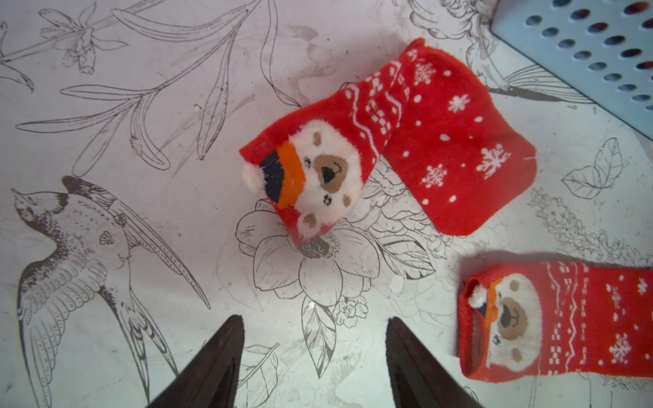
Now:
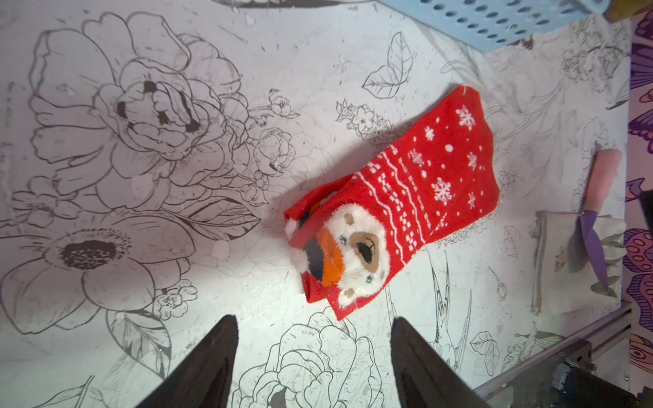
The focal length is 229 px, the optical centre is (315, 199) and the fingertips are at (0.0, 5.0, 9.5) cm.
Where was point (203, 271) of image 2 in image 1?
[377, 296]
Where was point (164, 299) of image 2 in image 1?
[343, 307]
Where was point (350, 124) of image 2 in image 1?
[539, 212]
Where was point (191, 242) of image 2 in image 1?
[378, 267]
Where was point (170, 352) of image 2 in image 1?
[332, 355]
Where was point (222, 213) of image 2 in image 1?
[408, 252]
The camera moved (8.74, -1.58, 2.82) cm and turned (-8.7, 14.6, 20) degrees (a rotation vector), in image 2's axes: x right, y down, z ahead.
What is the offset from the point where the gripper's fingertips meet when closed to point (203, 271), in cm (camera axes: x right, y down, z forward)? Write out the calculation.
In image 1: (377, 296)
Lens distortion: small
Without the rotation = (377, 296) rotated by (8.7, -14.6, -20) degrees = (338, 240)
Disparity in x = 338 - 203 = 135 px
Pixels from centre = 338 - 315 = 23 px
Depth = (focal length · move right - pixels from centre · move ahead) / disparity = (229 · 8.74 - 23 · 2.82) / 135 = (2001.46 - 64.86) / 135 = 1936.6 / 135 = 14.3 cm
Right of the camera ≈ -7.0 cm
Down from the camera ≈ 4.2 cm
Offset = (right, down, depth) - fingertips = (-7.0, 4.2, 14.3) - (0.0, 5.0, 9.5) = (-7.0, -0.8, 4.8) cm
Would the fingertips close on that exact spot? no
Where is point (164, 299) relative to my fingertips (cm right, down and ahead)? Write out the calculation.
In image 1: (343, 307)
Lens distortion: small
Without the rotation = (343, 307) rotated by (8.7, -14.6, -20) degrees = (313, 261)
Disparity in x = 313 - 164 = 149 px
Pixels from centre = 313 - 315 = -2 px
Depth = (focal length · move right - pixels from centre · move ahead) / disparity = (229 · 8.74 - (-2) · 2.82) / 149 = (2001.46 - (-5.64)) / 149 = 2007.1 / 149 = 13.5 cm
Right of the camera ≈ -8.9 cm
Down from the camera ≈ 5.5 cm
Offset = (right, down, depth) - fingertips = (-8.9, 5.5, 13.5) - (0.0, 5.0, 9.5) = (-8.9, 0.5, 4.0) cm
Would the fingertips close on that exact spot? no
